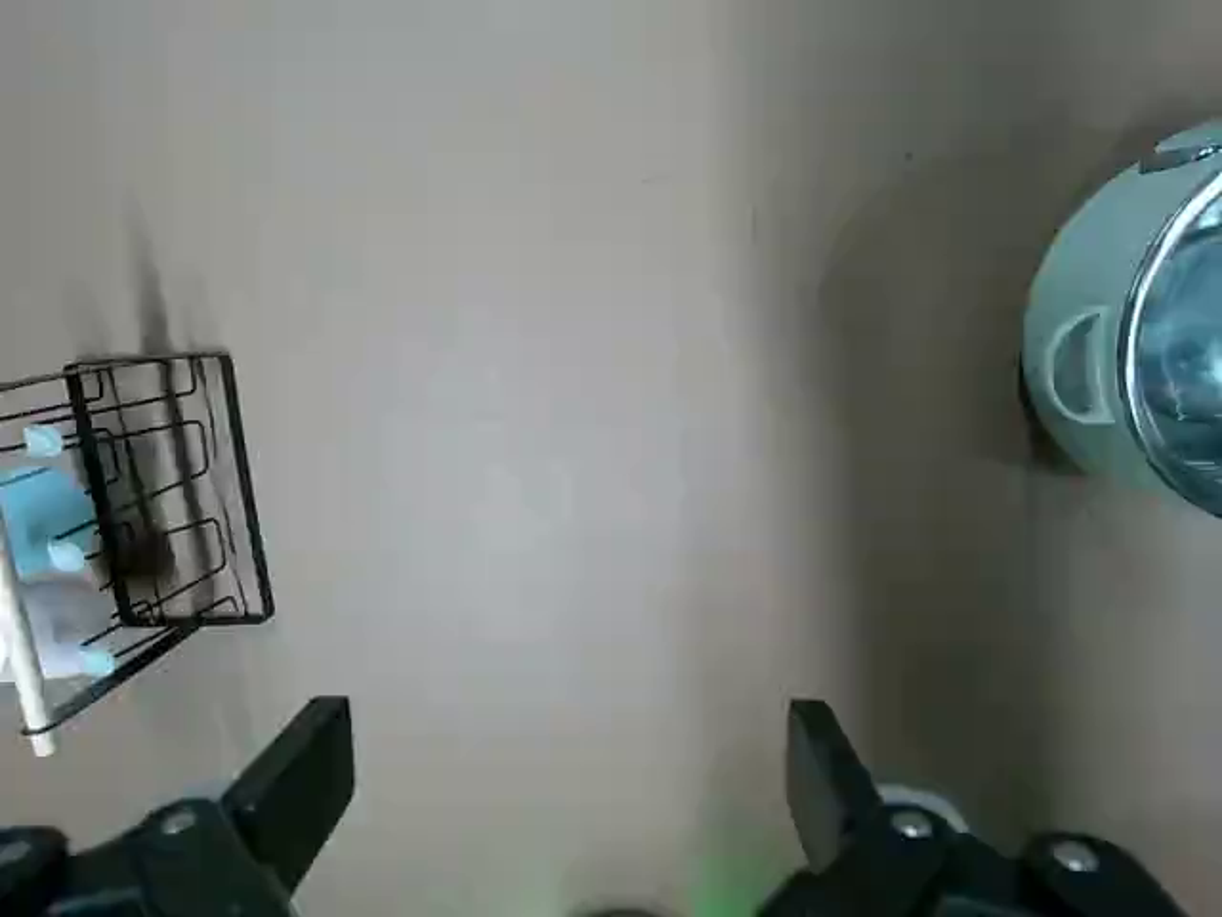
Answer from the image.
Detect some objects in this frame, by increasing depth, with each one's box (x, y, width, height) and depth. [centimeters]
white stick: [0, 514, 55, 243]; 44.3 cm
light green pot: [1022, 120, 200, 394]; 44.5 cm
black wire rack: [0, 352, 275, 384]; 60.4 cm

